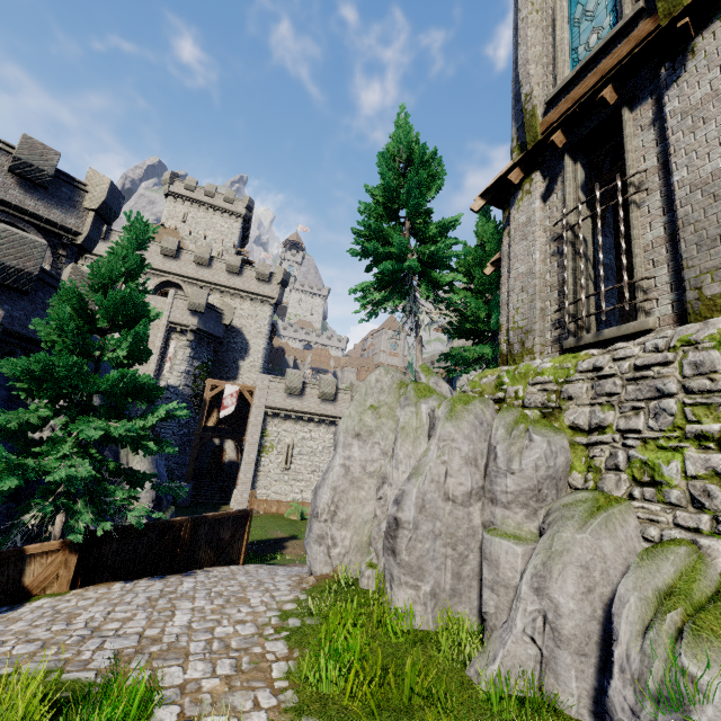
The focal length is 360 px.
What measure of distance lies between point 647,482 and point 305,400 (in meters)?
27.6

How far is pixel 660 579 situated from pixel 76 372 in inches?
473

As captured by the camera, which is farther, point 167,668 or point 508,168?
point 508,168

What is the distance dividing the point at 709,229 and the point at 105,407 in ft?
44.8

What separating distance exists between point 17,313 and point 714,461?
18.7m

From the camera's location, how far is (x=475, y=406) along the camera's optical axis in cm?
792

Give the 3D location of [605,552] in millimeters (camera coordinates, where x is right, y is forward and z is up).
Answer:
(3229, 4750, -2531)

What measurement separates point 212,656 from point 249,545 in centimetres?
1619

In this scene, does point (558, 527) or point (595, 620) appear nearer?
point (595, 620)

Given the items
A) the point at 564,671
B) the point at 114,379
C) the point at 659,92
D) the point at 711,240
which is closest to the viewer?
the point at 564,671

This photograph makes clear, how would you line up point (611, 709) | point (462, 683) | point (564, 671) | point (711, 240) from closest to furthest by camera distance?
1. point (611, 709)
2. point (564, 671)
3. point (462, 683)
4. point (711, 240)

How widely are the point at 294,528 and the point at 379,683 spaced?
2194 centimetres

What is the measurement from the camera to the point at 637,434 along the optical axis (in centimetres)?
560

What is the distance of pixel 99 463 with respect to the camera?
9680mm

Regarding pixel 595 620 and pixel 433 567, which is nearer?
pixel 595 620

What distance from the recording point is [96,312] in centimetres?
1058

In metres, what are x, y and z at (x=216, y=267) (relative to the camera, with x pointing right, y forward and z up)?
(-14.64, 36.75, 9.47)

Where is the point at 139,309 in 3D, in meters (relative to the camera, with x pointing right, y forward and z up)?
(-6.50, 10.58, 1.50)

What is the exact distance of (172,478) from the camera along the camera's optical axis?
29766 millimetres

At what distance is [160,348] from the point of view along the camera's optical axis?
29.8 m

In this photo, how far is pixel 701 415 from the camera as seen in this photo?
486 centimetres

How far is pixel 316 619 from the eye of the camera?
5.98m

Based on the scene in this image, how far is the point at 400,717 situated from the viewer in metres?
3.92
